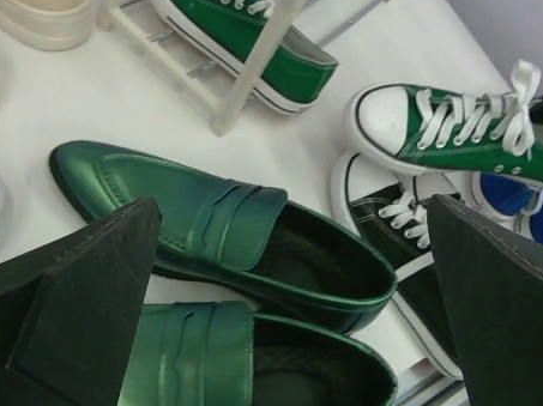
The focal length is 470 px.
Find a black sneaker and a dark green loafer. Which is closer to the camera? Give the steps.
Black sneaker: at (372, 204), depth ≈ 48.1 cm
Dark green loafer: at (236, 236), depth ≈ 35.1 cm
Depths: 35.1 < 48.1
Closer to the camera: dark green loafer
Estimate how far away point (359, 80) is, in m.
0.64
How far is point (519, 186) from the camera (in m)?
0.56
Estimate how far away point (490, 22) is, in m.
0.87
